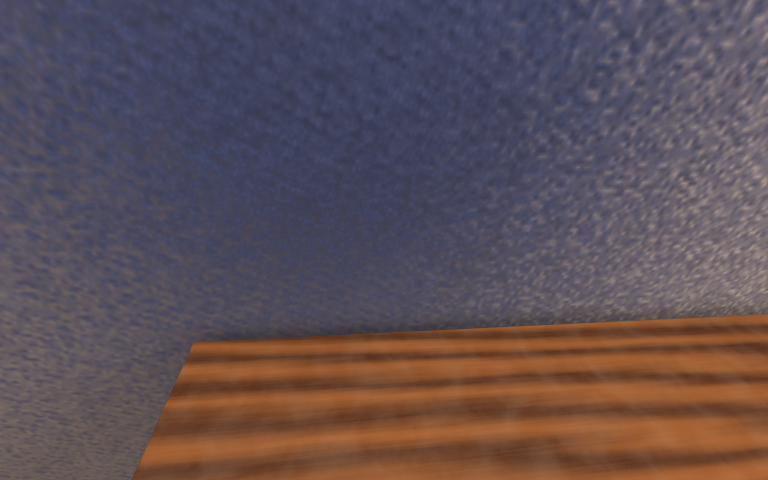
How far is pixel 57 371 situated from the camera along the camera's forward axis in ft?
1.78

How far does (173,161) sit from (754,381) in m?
0.86

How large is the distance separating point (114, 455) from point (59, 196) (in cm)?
62.5

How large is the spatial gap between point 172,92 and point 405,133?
259 millimetres

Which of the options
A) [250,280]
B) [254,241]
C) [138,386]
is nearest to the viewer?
[254,241]

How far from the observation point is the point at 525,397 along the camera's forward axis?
1.424 feet

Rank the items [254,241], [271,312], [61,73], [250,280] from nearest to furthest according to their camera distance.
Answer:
1. [61,73]
2. [254,241]
3. [250,280]
4. [271,312]

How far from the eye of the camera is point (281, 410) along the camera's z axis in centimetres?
39.6

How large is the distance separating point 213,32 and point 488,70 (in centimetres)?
29.4

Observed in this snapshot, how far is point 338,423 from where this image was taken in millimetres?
388

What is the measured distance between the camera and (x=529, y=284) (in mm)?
572

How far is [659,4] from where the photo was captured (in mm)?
360

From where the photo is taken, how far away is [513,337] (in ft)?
1.71

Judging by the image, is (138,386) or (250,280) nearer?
(250,280)

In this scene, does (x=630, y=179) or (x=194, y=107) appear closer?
(x=194, y=107)

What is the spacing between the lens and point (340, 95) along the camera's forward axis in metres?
0.37

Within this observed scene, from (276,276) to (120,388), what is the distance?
0.39m

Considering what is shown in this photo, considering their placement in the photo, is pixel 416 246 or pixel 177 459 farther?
pixel 416 246

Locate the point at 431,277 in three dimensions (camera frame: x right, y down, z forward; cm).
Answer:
(7.8, 6.2, 53.5)

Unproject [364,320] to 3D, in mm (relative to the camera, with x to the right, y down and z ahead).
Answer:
(-34, 141, 569)

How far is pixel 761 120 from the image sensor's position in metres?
0.45

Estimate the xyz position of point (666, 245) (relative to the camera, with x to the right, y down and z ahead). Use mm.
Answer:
(487, 9, 562)

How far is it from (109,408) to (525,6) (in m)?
0.91
